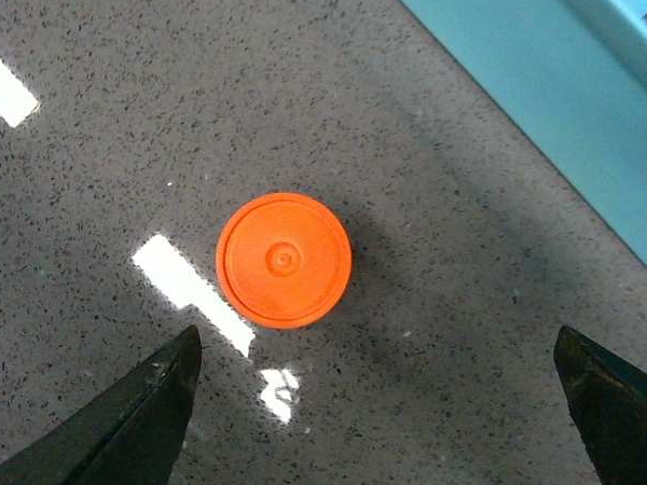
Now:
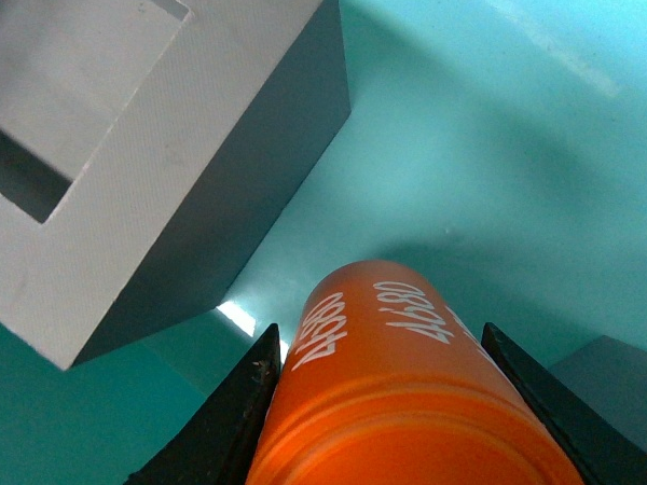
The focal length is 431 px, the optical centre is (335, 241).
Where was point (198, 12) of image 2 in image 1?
out of view
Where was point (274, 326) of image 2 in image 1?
on the gripper
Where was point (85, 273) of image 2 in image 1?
out of view
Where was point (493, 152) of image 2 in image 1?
out of view
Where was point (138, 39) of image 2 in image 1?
out of view
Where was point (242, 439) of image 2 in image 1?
on the gripper
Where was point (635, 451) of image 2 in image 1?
on the gripper
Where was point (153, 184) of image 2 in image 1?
out of view
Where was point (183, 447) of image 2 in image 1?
on the gripper
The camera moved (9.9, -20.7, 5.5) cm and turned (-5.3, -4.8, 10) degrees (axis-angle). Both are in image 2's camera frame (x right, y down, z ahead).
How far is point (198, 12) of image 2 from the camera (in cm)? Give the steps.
Same point in image 1: out of view, so can't triangulate
Estimated depth ≈ 7.7 cm
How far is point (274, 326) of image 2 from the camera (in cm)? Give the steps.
Same point in image 1: it moves with the camera, so can't triangulate
Estimated depth ≈ 9.7 cm
